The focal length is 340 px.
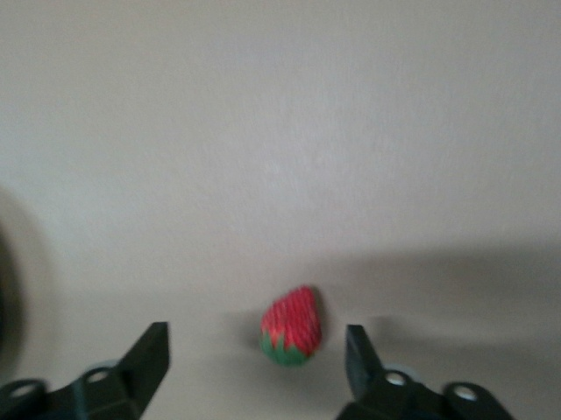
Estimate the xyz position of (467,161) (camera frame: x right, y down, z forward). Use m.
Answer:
(0.090, -0.024, 0.164)

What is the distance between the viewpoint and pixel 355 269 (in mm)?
182

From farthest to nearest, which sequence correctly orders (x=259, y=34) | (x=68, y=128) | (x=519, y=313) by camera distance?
(x=68, y=128) → (x=259, y=34) → (x=519, y=313)

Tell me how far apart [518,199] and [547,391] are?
91 millimetres

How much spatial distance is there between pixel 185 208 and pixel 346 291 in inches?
4.29

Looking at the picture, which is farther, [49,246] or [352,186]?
[49,246]

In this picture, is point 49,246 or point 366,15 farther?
point 49,246

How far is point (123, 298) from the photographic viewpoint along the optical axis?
0.23 metres

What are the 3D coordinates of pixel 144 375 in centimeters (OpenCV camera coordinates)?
(-5.1, 6.1, 12.4)

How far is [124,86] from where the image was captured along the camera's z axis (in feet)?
0.73

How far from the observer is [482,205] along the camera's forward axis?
0.16 m

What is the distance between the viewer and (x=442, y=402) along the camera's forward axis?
101 millimetres

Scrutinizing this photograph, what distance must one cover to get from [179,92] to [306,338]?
16.3cm

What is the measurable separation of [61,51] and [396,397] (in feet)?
0.94

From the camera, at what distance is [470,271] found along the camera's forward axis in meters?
0.17

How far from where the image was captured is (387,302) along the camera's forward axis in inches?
7.00

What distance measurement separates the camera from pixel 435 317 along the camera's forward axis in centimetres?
17.1

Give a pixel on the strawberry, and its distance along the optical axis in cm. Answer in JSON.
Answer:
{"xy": [291, 327], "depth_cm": 17.4}
